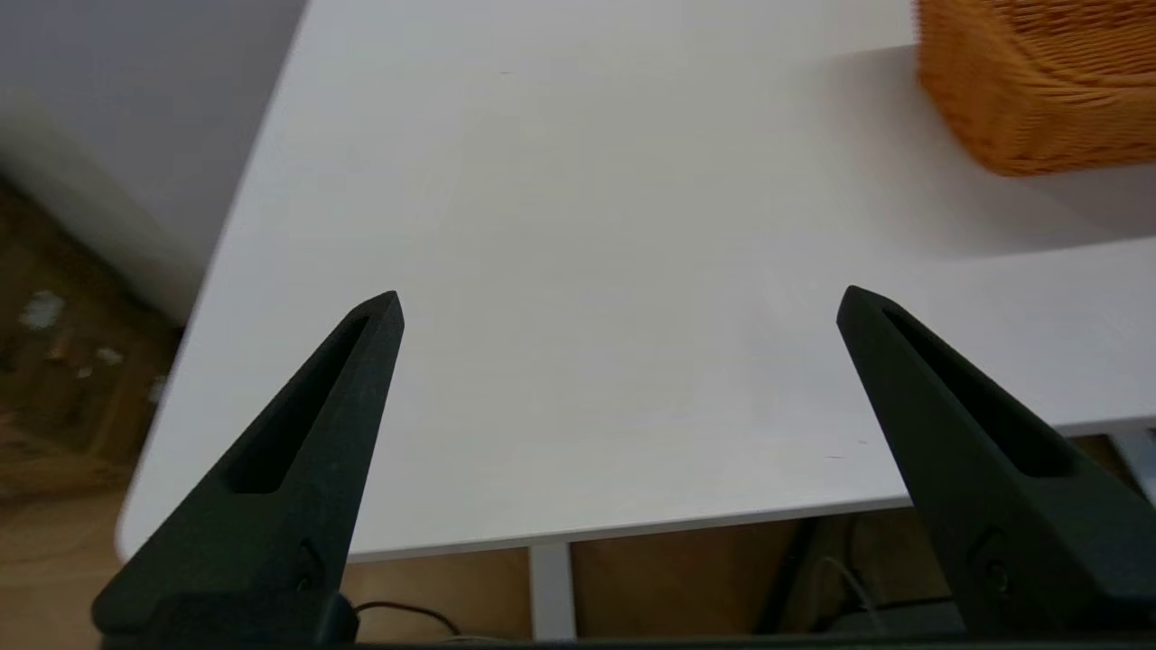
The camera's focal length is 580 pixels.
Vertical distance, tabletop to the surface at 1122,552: 7.9 in
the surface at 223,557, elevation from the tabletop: 8.3 in
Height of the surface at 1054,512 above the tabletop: 7.8 in
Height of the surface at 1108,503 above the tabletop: 7.7 in
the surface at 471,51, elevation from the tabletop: 0.0 in
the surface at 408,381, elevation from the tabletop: 0.0 in
